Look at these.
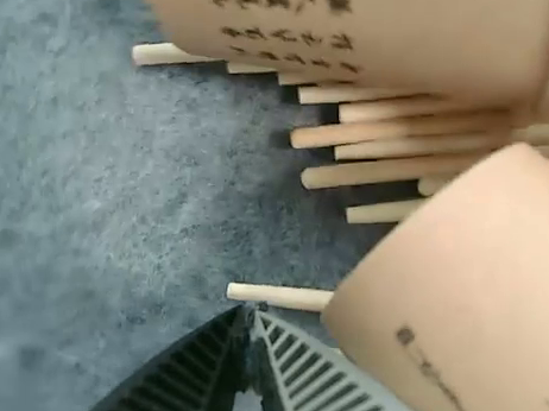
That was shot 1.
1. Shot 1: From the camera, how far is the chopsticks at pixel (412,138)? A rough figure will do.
15 centimetres
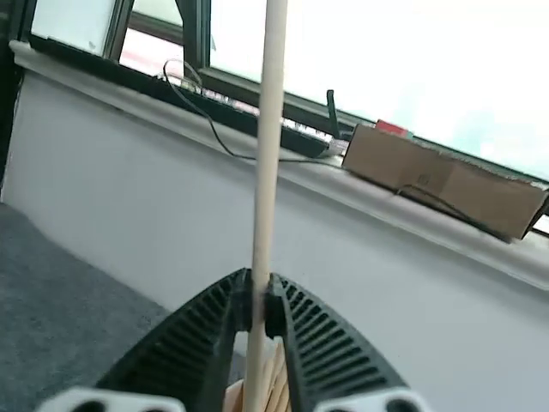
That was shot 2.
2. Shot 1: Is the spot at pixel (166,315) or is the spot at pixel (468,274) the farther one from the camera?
the spot at pixel (166,315)
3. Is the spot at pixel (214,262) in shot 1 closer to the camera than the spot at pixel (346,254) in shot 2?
yep
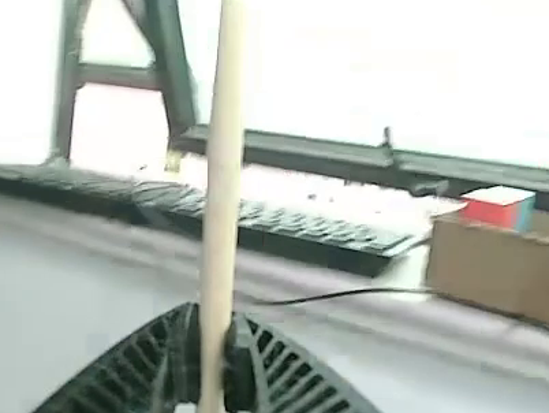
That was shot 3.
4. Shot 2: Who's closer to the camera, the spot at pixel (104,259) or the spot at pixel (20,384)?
the spot at pixel (20,384)
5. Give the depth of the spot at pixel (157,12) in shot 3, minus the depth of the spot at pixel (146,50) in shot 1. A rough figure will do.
70 centimetres
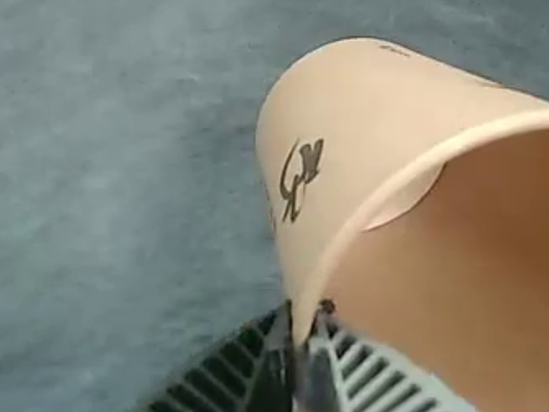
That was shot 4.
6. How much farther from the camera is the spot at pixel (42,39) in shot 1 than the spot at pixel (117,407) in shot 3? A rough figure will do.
8 centimetres
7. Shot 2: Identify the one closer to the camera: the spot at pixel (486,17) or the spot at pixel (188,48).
the spot at pixel (486,17)
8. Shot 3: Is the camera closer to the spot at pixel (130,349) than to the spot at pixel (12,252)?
yep
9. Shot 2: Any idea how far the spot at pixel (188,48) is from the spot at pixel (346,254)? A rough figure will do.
64 centimetres
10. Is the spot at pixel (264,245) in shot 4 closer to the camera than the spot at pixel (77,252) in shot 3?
yep
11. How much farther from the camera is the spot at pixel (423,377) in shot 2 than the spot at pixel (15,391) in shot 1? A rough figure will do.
26 centimetres
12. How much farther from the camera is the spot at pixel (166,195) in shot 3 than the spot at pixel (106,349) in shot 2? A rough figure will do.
10 centimetres
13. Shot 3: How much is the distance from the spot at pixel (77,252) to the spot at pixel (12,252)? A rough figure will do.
9 centimetres
